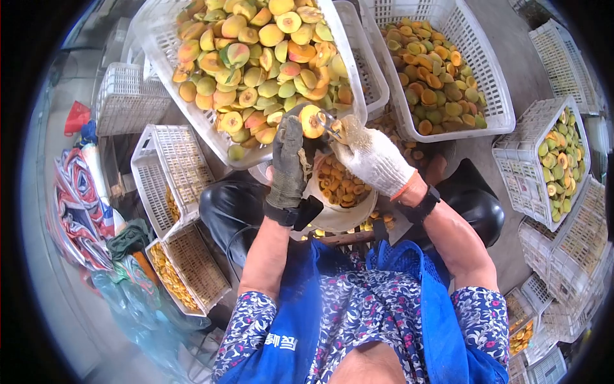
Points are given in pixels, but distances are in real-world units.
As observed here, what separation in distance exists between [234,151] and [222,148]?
0.030 m

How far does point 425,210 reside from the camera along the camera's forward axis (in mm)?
250

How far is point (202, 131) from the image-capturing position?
0.364m

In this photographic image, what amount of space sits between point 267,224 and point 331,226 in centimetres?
32.3

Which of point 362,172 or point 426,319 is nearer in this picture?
point 426,319

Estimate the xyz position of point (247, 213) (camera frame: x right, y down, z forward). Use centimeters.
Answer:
(-15.8, 3.3, 40.3)

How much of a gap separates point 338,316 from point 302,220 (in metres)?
0.183

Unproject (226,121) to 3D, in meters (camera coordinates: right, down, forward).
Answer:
(-0.212, -0.174, 0.383)

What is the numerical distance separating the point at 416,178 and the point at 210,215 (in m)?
0.397

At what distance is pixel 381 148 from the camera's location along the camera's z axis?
0.836 feet

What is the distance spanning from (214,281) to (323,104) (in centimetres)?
109.7

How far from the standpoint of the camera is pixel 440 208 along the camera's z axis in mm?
254

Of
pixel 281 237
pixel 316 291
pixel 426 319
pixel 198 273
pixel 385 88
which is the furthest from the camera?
pixel 198 273

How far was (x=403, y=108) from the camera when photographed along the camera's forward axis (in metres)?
0.394

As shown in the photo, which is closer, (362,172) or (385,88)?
(362,172)

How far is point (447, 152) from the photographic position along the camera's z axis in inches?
23.65

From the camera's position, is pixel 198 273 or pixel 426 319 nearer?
pixel 426 319

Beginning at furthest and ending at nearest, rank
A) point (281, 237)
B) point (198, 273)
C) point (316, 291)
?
point (198, 273), point (281, 237), point (316, 291)

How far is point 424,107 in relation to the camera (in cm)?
46.2

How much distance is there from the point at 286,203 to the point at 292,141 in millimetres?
96

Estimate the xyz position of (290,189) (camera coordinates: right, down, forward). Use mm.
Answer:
(-46, -13, 297)

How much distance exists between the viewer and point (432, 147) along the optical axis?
617mm

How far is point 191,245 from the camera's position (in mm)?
916
